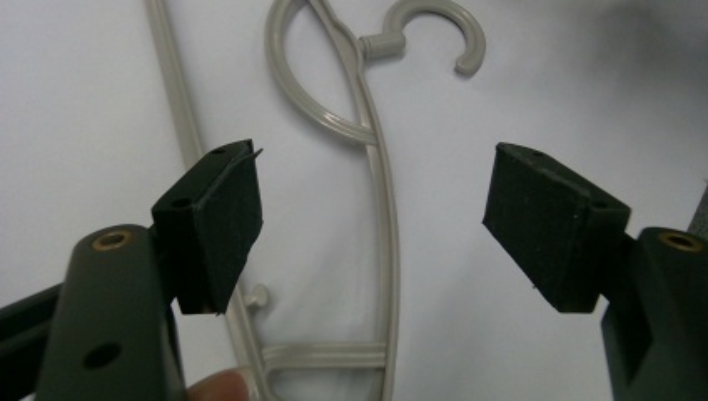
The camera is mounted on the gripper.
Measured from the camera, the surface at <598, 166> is 21.1 cm away.
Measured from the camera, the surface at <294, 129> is 19.6 cm away.
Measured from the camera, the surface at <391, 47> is 21.6 cm away.
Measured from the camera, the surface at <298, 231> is 17.7 cm away.
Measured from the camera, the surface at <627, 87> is 23.4 cm away.
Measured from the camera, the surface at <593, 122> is 22.1 cm away.
